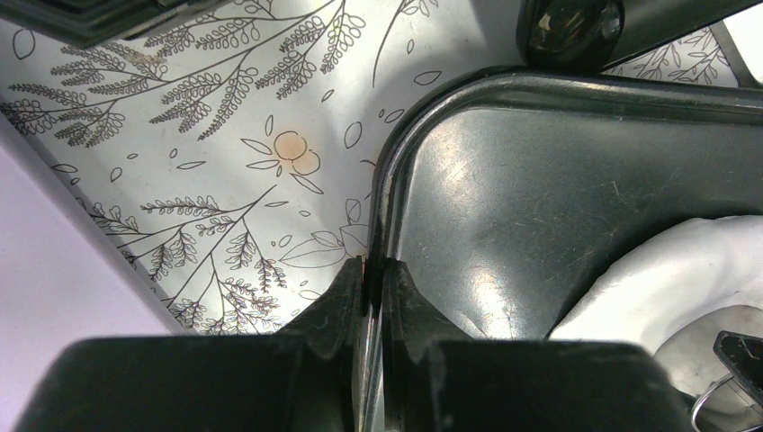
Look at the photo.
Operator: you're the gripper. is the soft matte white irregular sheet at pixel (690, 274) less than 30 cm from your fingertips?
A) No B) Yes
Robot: B
